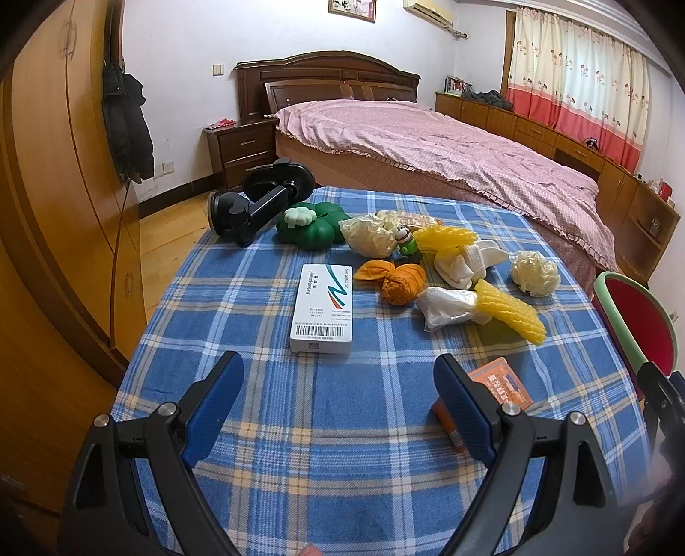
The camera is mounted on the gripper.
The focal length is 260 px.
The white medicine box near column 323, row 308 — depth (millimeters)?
Close to 222 mm.

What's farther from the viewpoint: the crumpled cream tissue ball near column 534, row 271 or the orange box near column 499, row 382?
The crumpled cream tissue ball is the more distant one.

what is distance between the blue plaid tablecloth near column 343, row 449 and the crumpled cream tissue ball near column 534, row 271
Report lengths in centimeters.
approx 26.7 cm

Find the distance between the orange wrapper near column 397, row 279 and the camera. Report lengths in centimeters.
That's 23.9 cm.

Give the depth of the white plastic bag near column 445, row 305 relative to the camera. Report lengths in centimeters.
About 21.8 cm from the camera.

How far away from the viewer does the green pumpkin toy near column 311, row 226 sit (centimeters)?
It's 30.2 cm away.

